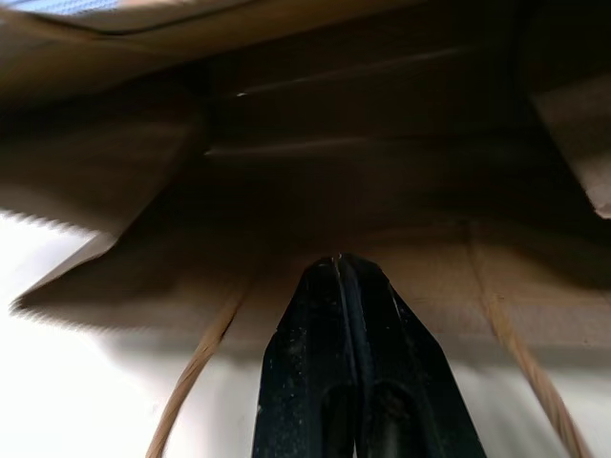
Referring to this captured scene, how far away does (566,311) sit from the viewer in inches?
3.45

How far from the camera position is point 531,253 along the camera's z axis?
0.341ft

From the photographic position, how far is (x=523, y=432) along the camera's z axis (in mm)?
80

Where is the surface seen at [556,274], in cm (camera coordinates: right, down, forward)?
(6.5, 1.1, 9.6)

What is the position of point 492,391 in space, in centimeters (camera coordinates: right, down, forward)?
(4.3, 3.6, 8.5)

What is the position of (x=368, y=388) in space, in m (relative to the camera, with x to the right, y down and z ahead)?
(0.011, 0.025, 0.059)

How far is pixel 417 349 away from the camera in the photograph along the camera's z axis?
64 millimetres

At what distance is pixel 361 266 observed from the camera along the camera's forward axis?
0.270ft

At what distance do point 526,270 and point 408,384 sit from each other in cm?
6.1

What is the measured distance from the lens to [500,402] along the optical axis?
8.3 cm

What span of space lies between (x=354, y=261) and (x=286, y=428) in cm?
4.0

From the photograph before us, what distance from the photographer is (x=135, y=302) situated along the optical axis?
4.17 inches

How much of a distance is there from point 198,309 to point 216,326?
10 millimetres

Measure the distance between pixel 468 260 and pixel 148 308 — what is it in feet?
0.301

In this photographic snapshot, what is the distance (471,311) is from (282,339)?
2.09 inches

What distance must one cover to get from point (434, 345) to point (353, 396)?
0.056 ft

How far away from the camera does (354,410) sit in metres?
0.060

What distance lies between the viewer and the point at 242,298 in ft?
0.361
